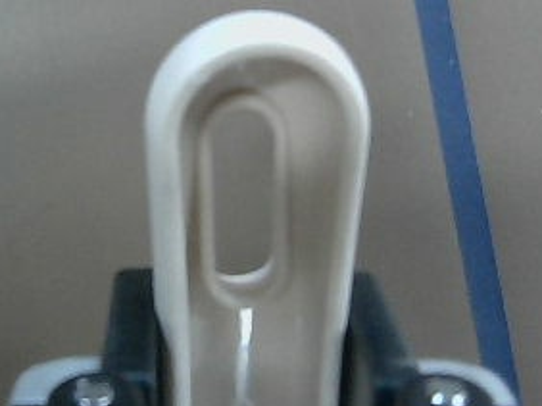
How far is the spot at [448, 162] from me, looking through this camera (meters)? Return JSON.
Answer:
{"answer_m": 0.254}
Please report the distance between the lens and the spot at [177, 270]. [meters] Return JSON.
Answer:
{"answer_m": 0.140}
Guess how far the spot at [24, 4] is from the lens. [meters] Return JSON.
Answer:
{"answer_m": 0.229}
Find the distance between the spot at [456, 131] and the camera. [meters] Return JSON.
Answer:
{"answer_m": 0.254}
So which is further, the spot at [273, 310] or the spot at [77, 258]? Return JSON.
Answer:
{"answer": "spot at [77, 258]"}
